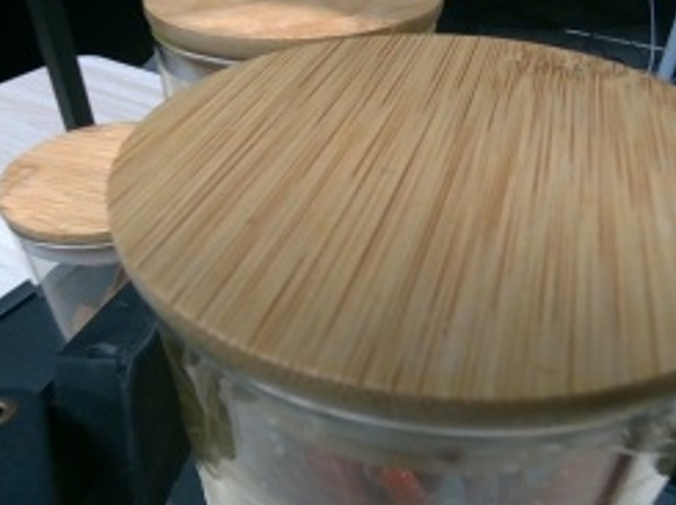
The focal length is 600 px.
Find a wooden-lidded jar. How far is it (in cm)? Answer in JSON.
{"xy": [51, 183], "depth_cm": 18.8}
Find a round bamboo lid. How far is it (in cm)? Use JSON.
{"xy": [238, 6], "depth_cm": 12.3}
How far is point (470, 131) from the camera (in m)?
0.07
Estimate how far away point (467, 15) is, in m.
2.04
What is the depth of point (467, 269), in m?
0.05
